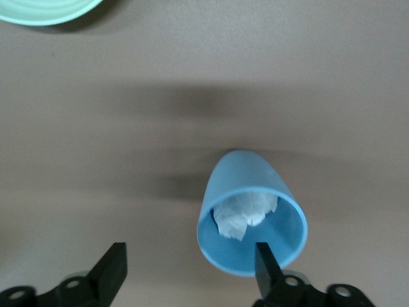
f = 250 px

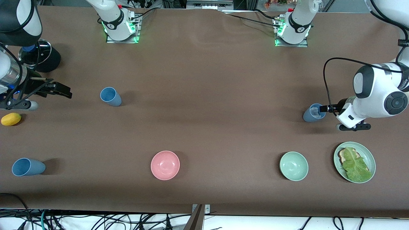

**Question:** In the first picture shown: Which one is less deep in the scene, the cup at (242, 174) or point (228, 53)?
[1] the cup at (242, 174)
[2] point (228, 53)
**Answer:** [1] the cup at (242, 174)

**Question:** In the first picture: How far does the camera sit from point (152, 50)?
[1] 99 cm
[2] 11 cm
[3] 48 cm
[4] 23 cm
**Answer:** [4] 23 cm

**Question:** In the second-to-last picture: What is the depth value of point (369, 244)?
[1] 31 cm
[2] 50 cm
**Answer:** [1] 31 cm

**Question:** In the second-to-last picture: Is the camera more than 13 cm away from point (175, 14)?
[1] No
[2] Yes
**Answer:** [2] Yes

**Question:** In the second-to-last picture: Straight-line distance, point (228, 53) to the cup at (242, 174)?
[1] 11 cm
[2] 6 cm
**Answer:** [1] 11 cm

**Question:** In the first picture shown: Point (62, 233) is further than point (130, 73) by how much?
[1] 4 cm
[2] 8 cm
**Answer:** [2] 8 cm

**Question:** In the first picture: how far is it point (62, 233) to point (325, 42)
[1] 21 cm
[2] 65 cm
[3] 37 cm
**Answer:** [3] 37 cm

